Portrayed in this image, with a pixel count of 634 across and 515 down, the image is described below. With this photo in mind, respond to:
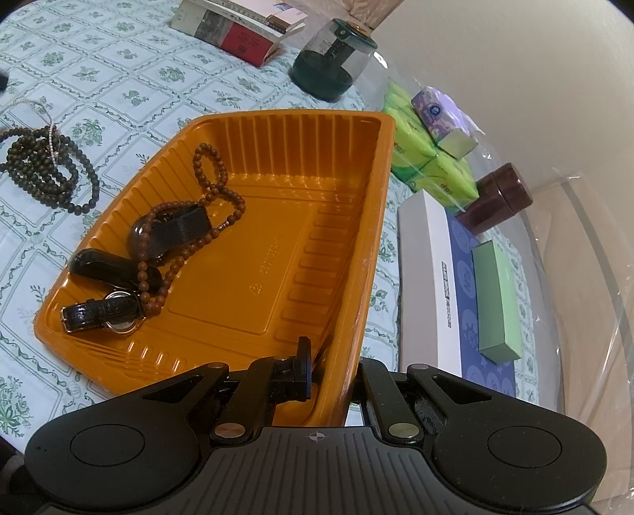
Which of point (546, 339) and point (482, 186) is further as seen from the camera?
point (546, 339)

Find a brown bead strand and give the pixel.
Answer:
(206, 206)

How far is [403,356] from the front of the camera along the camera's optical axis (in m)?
0.330

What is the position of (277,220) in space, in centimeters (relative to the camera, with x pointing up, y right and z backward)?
(4.6, -3.3, -24.3)

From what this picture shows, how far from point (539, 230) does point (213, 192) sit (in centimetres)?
152.5

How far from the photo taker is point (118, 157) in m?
0.234

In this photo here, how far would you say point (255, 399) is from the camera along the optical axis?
7.0 centimetres

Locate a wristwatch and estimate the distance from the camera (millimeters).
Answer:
[106, 312], 160 millimeters

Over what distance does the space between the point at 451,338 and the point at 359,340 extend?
0.262 metres

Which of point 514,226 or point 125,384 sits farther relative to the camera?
point 514,226

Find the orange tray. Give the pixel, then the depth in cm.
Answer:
[277,246], 22.5 cm

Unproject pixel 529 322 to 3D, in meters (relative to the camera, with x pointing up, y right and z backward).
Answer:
(-0.142, 0.629, -0.706)

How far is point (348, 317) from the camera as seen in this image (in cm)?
11.2

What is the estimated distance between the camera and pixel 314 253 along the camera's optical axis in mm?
218

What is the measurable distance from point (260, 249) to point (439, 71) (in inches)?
51.00

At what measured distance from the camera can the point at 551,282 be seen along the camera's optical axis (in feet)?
3.305

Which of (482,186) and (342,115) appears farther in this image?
(482,186)

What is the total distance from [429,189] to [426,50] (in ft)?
3.051

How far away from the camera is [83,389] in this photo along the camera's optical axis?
0.153 m

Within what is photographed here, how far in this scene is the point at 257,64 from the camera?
1.433 ft
